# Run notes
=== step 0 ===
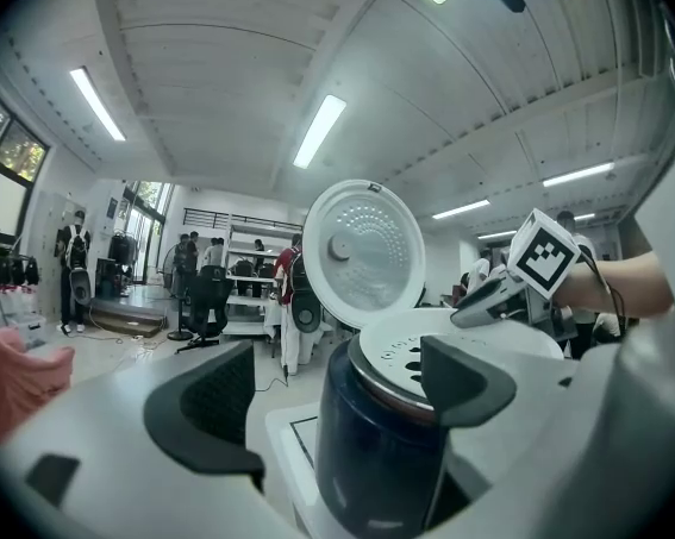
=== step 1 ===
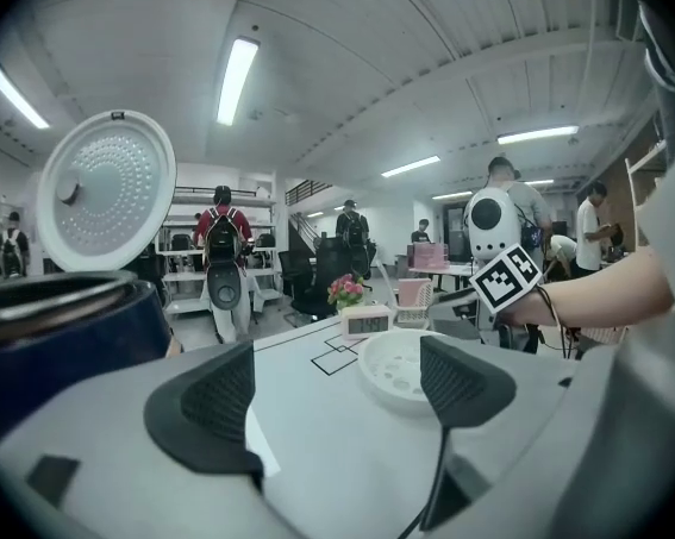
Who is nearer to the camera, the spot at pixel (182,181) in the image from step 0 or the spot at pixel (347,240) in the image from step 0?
The spot at pixel (347,240) in the image from step 0.

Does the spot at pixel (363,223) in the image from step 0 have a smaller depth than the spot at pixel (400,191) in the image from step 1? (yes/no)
Yes.

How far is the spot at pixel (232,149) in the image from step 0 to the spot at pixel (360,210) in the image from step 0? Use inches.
Approximately 113.2 inches.

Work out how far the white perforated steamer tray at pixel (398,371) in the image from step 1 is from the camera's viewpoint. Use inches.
Approximately 12.8 inches.

